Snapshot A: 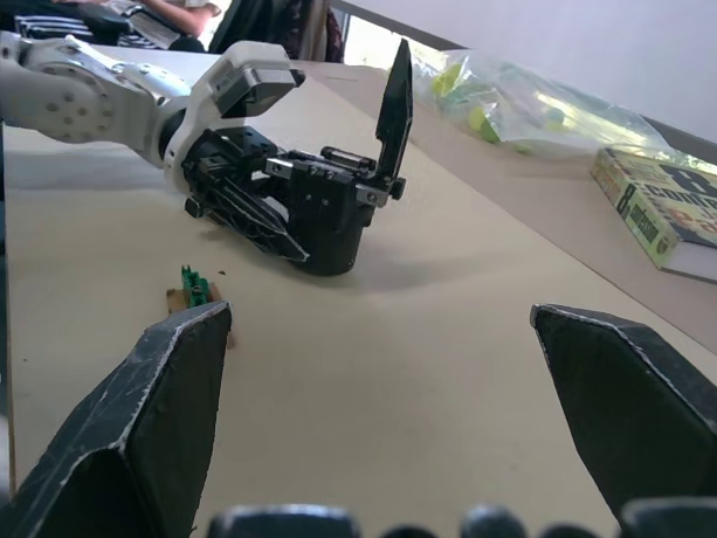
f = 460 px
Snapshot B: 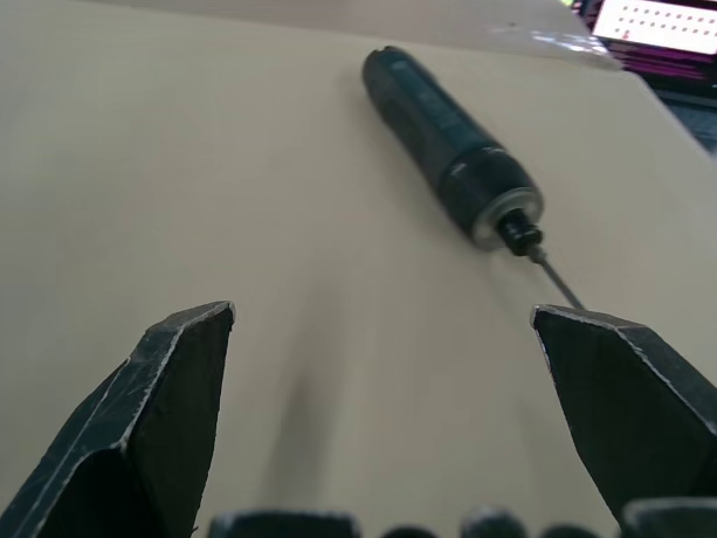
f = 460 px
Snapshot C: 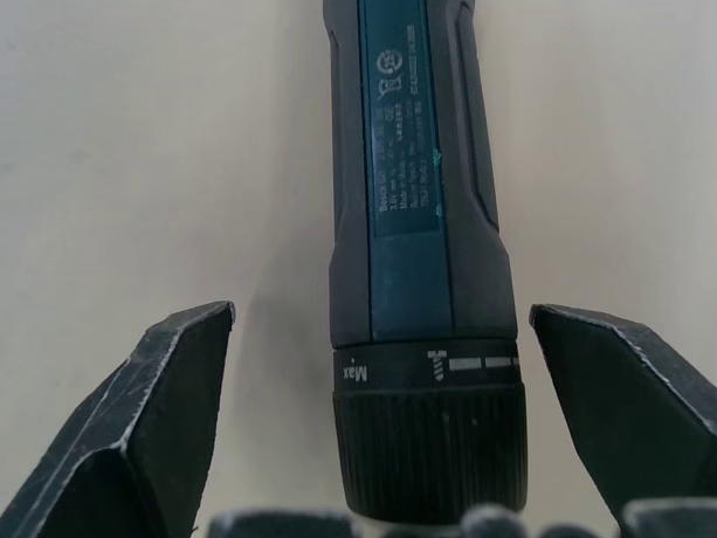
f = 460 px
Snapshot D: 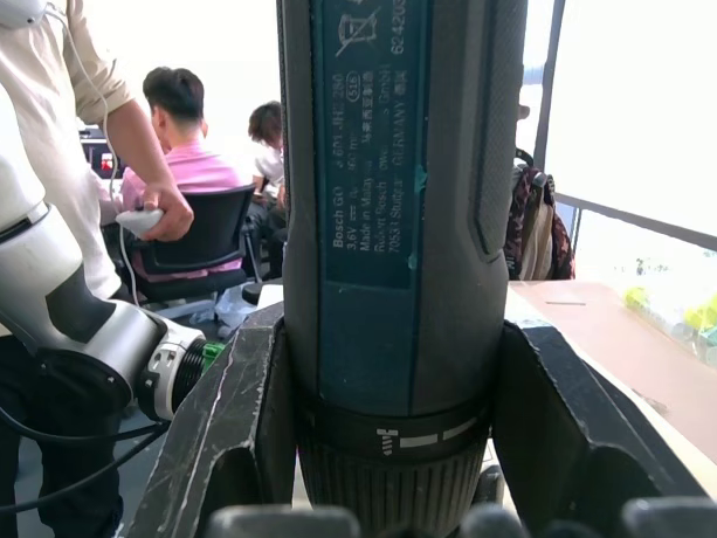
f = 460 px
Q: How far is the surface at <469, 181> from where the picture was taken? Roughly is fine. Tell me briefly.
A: About 0.06m.
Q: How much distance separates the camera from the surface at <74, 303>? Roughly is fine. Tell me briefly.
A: The surface at <74, 303> sits about 0.29m away.
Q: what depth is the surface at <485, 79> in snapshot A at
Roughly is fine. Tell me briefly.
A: Estimated at 0.64m.
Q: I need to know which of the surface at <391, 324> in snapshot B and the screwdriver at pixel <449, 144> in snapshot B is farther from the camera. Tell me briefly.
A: The screwdriver at pixel <449, 144> in snapshot B is more distant.
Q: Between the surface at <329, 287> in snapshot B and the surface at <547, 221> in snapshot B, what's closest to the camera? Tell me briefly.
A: The surface at <329, 287> in snapshot B is the nearer one.
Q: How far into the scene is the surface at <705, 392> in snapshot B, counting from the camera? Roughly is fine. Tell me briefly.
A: Roughly 0.06m.
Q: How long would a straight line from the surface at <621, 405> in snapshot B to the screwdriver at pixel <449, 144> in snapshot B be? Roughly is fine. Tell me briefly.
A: Just about 0.15m.
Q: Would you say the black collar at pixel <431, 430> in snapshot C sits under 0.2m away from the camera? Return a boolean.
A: True
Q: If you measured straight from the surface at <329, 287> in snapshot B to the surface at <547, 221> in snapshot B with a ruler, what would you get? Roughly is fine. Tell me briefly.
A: Estimated: 0.10m.
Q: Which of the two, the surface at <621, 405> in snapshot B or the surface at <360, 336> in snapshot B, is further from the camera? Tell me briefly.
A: I'd go with the surface at <360, 336> in snapshot B.
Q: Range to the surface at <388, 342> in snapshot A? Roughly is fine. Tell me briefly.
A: Its depth is about 0.24m.
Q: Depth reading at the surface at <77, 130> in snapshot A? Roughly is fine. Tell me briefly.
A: 0.30m from the camera.
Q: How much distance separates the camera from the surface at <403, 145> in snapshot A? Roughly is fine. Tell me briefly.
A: Roughly 0.25m.
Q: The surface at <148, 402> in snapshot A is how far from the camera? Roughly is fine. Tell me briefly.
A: Depth: 0.06m.
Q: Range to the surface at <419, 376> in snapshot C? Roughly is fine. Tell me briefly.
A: The depth is 0.08m.
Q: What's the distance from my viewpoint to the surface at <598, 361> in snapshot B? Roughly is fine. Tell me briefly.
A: The camera is 0.08m from the surface at <598, 361> in snapshot B.
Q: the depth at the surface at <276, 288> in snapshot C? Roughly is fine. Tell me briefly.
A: I'd say 0.11m.
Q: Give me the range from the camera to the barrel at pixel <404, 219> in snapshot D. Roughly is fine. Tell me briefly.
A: 0.06m, roughly.
